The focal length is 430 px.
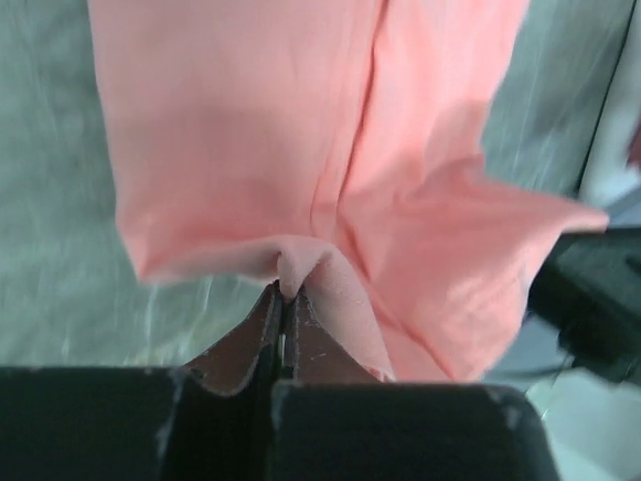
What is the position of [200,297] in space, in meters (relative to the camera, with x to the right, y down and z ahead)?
(-0.061, 0.029, 0.217)

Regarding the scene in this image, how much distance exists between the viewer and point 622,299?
208 mm

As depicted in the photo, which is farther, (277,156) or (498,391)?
(277,156)

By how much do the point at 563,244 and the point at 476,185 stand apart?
0.203ft

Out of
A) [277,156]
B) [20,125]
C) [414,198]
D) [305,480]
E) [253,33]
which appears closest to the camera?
[305,480]

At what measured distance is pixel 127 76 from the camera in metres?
0.14

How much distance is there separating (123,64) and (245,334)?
103 millimetres

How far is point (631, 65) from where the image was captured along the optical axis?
34.0 centimetres

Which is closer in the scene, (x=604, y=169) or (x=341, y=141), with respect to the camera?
(x=341, y=141)

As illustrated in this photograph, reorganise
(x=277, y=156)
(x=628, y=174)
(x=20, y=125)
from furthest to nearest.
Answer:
(x=628, y=174) > (x=277, y=156) > (x=20, y=125)

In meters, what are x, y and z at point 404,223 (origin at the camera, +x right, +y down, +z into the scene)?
(0.047, -0.009, 0.243)

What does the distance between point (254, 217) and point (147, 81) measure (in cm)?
7.4

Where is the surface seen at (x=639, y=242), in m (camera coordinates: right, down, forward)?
(0.144, 0.001, 0.197)

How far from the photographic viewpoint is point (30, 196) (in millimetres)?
147

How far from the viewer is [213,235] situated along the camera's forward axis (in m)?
0.18

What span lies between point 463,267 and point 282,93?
115mm

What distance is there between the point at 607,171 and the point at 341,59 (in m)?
0.32

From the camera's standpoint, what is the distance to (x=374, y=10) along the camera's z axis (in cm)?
18.4

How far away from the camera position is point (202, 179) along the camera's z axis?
0.584ft

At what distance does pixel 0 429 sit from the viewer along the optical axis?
30mm

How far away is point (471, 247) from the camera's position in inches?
8.33

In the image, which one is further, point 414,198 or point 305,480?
point 414,198
